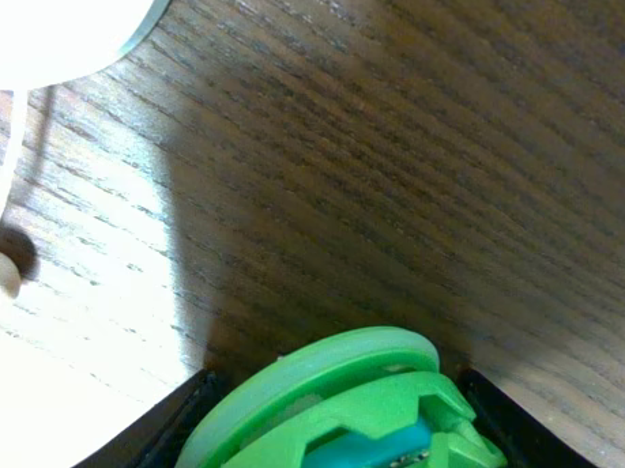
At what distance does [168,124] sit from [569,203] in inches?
2.75

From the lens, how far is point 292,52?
0.067m

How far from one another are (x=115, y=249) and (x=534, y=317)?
0.082 m

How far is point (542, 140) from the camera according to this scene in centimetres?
7.1

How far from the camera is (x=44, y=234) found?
81 mm

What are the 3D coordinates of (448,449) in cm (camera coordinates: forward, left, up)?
(6.3, -2.0, -3.1)

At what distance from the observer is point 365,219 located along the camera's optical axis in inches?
3.08

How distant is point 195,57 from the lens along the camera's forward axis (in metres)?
0.068

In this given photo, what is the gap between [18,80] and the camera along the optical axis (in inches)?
2.43

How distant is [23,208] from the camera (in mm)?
79

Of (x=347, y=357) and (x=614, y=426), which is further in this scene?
(x=614, y=426)

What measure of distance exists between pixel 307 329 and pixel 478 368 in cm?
3.8

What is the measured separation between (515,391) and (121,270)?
0.085 meters

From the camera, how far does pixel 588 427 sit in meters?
0.099

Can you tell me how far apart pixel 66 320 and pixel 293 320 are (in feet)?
0.148

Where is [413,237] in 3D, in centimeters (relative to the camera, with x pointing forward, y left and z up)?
(8.0, -1.8, -0.1)

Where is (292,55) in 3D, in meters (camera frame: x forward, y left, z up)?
(0.067, 0.003, 0.027)

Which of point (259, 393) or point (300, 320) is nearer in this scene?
point (259, 393)

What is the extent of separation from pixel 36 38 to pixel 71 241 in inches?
1.40

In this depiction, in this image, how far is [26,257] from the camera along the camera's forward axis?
0.083 metres

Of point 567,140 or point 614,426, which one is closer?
point 567,140
